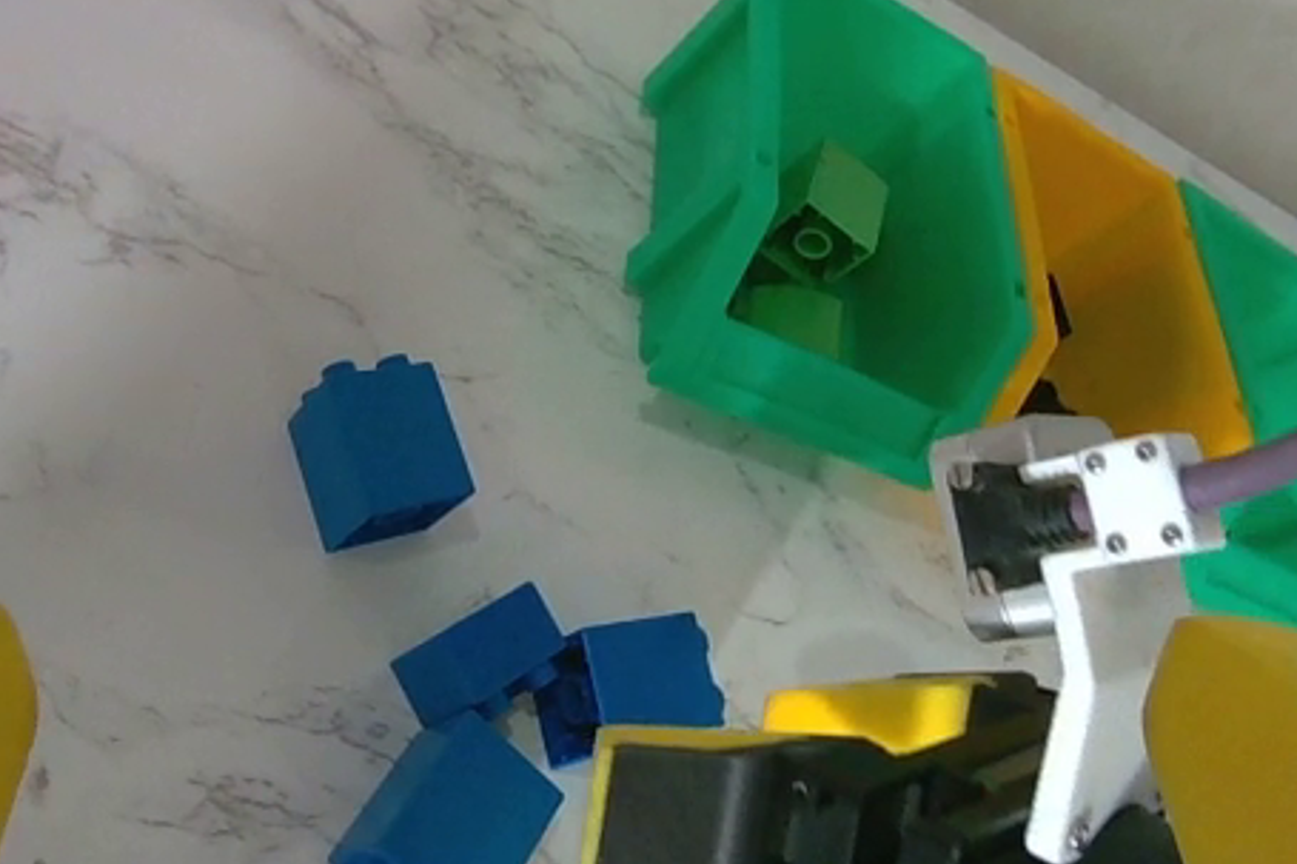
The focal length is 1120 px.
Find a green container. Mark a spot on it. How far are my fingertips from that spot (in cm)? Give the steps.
Where the fingertips would meet: at (589, 668), depth ≈ 9.5 cm
Green container: at (805, 61), depth ≈ 44.8 cm
Forward = object depth − fingertip depth = 44.8 − 9.5 = 35.3 cm
Right of the fingertips ≈ 9.0 cm
Down from the fingertips ≈ -13.4 cm
Distance = √(forward² + right² + down²) = √(35.3² + 9.0² + (-13.4)²) = 38.8 cm
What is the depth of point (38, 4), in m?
0.327
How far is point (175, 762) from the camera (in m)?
0.254
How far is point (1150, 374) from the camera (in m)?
0.467
